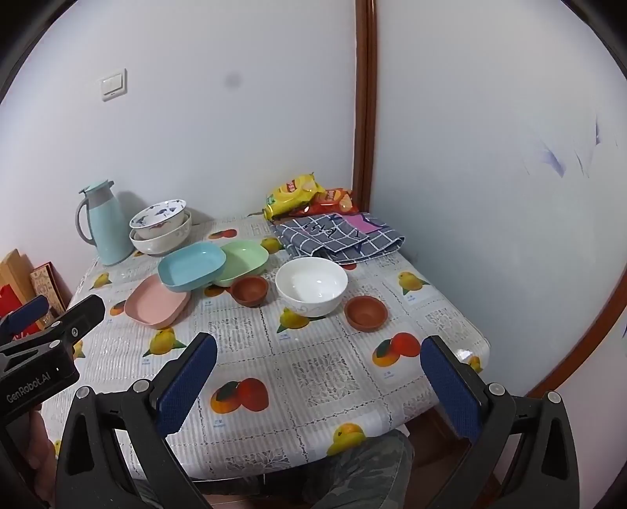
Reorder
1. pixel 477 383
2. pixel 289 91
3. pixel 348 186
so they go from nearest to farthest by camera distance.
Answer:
pixel 477 383, pixel 289 91, pixel 348 186

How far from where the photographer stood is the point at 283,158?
0.72 m

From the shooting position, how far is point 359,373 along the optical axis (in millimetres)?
321

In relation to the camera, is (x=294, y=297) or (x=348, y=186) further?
(x=348, y=186)

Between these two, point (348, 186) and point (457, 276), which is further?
point (348, 186)

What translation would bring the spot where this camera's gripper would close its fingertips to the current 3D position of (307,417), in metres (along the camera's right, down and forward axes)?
(-0.015, 0.156, 0.137)

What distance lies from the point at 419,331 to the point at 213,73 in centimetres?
82.8

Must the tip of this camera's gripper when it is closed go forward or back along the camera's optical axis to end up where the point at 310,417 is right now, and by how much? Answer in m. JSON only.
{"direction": "forward", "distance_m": 0.137}

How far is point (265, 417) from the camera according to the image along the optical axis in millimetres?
263

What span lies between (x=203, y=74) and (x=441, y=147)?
68.6cm

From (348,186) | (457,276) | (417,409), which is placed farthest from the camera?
(348,186)

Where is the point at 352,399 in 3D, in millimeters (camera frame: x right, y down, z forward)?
(45, 177, 287)

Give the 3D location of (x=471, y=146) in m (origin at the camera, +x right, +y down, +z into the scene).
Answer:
(0.334, -0.264, 0.403)

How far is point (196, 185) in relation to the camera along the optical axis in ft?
2.14

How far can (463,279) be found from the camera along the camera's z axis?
531 mm

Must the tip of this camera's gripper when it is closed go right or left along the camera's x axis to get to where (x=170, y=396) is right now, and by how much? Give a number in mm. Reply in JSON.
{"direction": "left", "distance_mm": 49}

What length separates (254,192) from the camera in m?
0.74

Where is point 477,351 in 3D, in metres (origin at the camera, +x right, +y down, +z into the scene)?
(0.280, 0.149, 0.339)

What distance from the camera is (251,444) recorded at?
0.23m

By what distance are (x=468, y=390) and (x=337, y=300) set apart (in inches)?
12.50

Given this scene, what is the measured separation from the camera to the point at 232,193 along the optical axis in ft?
2.34

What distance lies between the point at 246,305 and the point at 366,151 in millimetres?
659

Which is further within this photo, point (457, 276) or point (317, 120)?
point (317, 120)

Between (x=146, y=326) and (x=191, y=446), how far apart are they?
9.50 inches

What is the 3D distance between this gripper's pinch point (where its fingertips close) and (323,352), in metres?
0.24

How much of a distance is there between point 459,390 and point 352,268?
454 mm

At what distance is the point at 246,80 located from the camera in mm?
530
